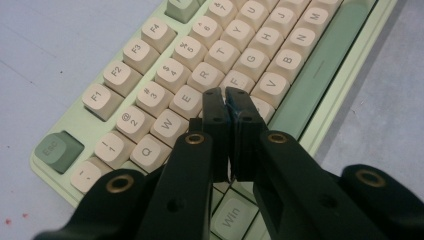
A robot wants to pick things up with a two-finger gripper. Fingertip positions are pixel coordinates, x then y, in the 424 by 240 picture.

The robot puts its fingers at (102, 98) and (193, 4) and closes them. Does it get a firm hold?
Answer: No

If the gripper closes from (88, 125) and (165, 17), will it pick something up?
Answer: Yes

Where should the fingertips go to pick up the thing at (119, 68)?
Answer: [[75, 110], [183, 27]]

